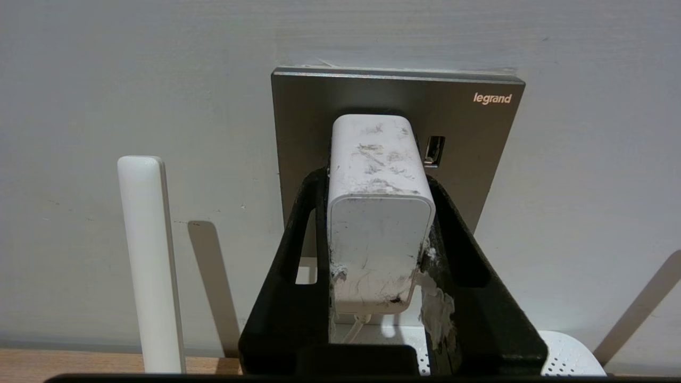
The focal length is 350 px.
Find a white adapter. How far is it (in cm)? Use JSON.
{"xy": [381, 205], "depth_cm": 9.1}
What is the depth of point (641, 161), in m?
0.143
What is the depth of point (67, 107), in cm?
13.8
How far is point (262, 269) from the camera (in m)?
0.186
